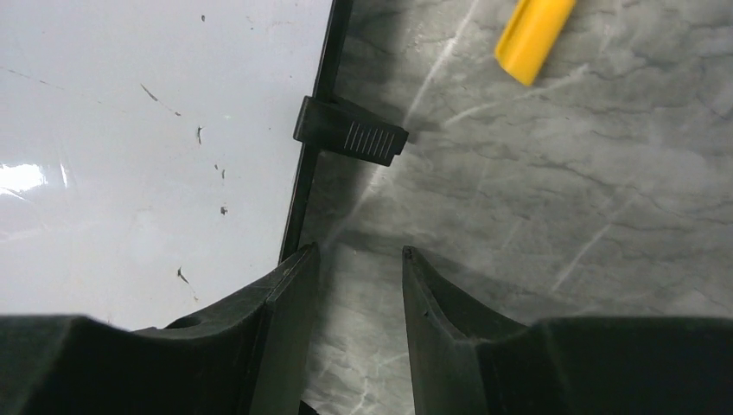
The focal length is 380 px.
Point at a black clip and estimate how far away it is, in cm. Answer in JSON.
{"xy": [337, 127], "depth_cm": 11.3}
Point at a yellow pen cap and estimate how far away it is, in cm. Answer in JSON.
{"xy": [538, 19], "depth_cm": 10.3}
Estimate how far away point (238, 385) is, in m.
0.063
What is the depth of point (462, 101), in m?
0.126
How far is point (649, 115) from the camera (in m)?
0.107
